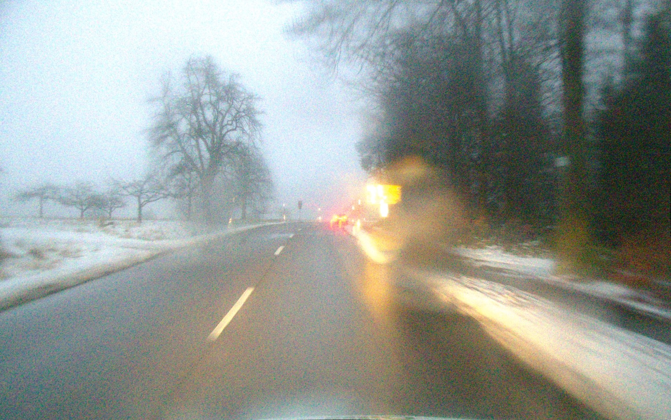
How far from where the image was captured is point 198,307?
8.75m

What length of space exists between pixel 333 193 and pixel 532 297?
45789mm

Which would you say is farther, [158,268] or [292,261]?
[292,261]

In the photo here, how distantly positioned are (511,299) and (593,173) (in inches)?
216

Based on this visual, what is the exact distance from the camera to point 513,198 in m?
31.0

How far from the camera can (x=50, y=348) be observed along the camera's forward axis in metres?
6.25

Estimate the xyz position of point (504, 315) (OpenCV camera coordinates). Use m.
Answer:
(2.28, 1.44, 7.84)

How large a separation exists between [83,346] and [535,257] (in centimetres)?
1721

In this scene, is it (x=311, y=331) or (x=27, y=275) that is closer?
(x=311, y=331)

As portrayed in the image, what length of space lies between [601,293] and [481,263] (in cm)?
847

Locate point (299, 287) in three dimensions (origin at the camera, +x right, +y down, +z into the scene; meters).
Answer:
(-0.80, 1.50, 11.01)

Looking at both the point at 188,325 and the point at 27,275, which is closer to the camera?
the point at 188,325

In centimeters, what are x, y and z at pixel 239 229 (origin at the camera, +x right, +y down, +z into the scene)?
(-684, 145, 3803)

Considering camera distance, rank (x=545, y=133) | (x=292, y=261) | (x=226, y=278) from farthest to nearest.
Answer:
(x=292, y=261)
(x=545, y=133)
(x=226, y=278)

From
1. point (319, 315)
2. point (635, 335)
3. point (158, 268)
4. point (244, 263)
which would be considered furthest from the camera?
point (244, 263)

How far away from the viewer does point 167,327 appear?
7320 mm

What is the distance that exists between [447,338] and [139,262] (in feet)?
38.2

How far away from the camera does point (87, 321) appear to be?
25.6 feet

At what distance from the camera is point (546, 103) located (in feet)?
53.1

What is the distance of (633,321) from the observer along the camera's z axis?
819 cm

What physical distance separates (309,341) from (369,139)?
48.4 metres

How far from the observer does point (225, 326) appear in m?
7.27

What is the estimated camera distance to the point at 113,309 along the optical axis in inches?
338
